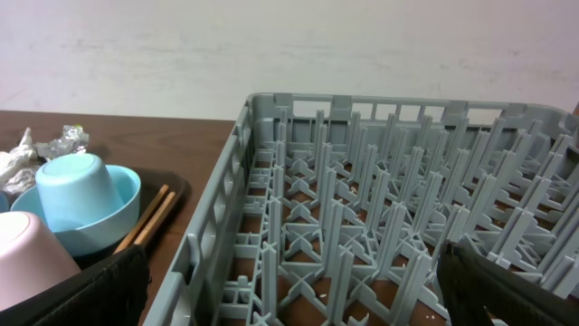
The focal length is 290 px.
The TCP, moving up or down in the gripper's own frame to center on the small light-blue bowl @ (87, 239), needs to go 113 mm down.
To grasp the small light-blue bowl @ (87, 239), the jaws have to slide left.
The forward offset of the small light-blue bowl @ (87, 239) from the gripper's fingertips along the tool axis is 150 mm.
